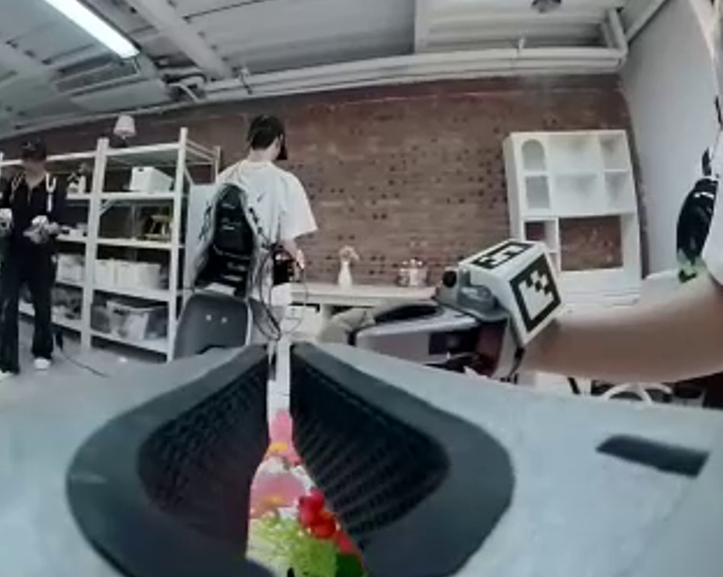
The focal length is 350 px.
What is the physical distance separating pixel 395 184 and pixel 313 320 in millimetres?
1358

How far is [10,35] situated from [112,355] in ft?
10.952

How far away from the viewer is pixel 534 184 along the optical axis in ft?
8.797

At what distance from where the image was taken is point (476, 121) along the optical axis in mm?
2915

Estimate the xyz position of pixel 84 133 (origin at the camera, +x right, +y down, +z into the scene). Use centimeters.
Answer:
(-350.4, -179.4, 324.7)

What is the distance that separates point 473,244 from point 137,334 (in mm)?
2927

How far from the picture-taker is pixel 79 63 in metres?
2.302

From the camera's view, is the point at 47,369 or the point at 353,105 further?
the point at 353,105

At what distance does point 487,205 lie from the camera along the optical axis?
299.7 cm

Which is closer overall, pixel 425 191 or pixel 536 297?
pixel 536 297

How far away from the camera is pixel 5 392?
169.7cm

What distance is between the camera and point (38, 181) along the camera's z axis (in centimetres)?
169.5

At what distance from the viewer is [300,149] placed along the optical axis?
306.2 centimetres

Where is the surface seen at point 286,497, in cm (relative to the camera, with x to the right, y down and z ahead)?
(-6.9, 22.8, 37.3)

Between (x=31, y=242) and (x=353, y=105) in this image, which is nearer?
(x=31, y=242)

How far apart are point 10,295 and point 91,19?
209.1 cm

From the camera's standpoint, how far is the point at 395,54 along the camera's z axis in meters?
2.968

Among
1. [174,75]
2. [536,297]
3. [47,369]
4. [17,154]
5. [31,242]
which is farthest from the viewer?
[17,154]

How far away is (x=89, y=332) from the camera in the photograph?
107.48 inches

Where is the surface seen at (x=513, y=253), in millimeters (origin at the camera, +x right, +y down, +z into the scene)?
(141, -27, 331)

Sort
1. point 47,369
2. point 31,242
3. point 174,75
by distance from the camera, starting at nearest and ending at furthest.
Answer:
1. point 31,242
2. point 47,369
3. point 174,75

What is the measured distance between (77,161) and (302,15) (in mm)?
2780

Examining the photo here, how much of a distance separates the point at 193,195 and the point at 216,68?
1.414m
